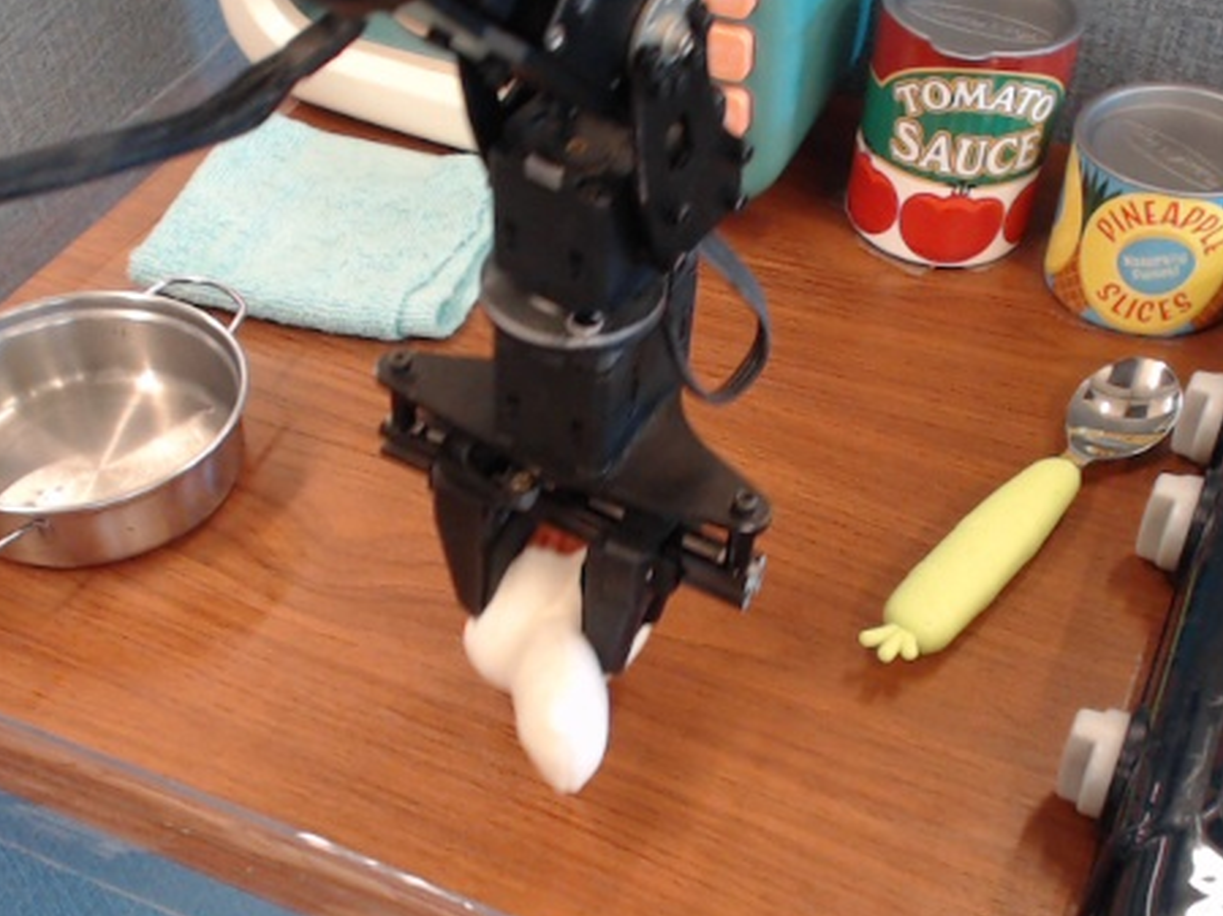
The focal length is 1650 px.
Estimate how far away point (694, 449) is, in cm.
38.1
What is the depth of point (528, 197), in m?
0.325
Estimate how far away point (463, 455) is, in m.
0.395
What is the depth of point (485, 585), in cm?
42.0
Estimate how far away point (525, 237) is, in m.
0.333
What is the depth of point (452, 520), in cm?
40.2
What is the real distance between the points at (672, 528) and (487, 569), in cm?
6.0
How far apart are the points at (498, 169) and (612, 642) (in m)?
0.128
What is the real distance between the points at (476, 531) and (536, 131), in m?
0.110
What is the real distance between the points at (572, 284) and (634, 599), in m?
0.086
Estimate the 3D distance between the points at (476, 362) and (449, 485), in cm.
3.0
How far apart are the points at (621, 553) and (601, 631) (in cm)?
3.1
